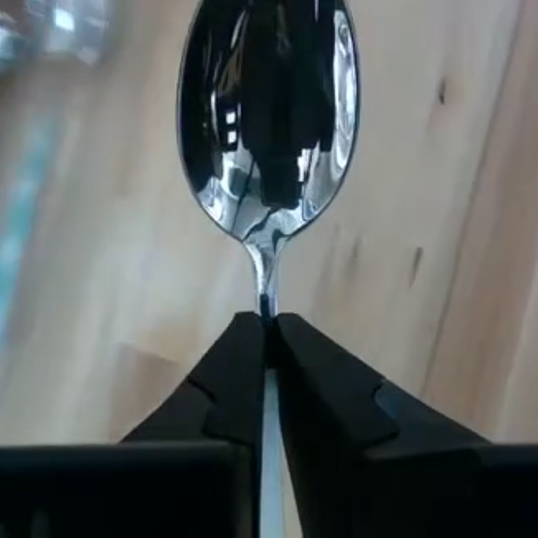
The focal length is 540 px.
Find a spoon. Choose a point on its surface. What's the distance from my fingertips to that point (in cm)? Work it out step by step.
Where the fingertips would meet: at (269, 341), depth: about 11.0 cm
Spoon: at (268, 84), depth: about 9.8 cm
Ahead = object depth - fingertip depth = 9.8 - 11.0 = -1.2 cm
Right of the fingertips: about -0.1 cm
Down from the fingertips: about -4.9 cm
Total distance = sqrt(ahead^2 + right^2 + down^2) = sqrt((-1.2)^2 + (-0.1)^2 + (-4.9)^2) = 5.0 cm
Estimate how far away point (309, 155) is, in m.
0.099
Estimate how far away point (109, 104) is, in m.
0.244
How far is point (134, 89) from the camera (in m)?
0.245
